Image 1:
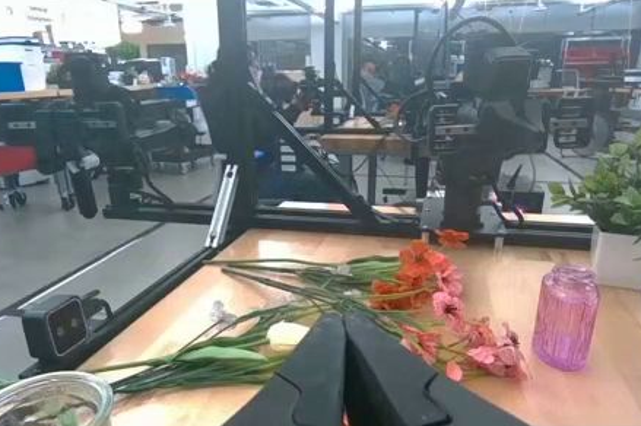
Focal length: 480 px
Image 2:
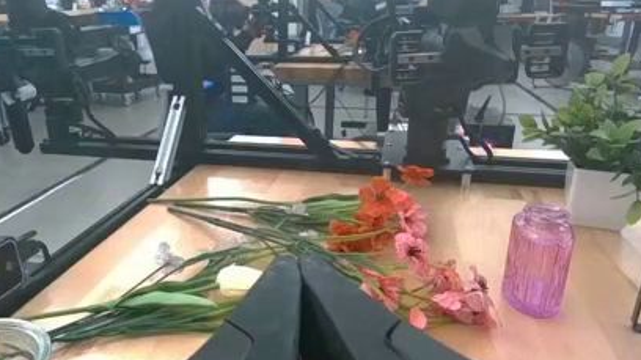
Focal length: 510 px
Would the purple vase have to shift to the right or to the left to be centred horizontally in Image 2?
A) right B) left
B
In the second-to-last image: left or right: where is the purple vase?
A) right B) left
A
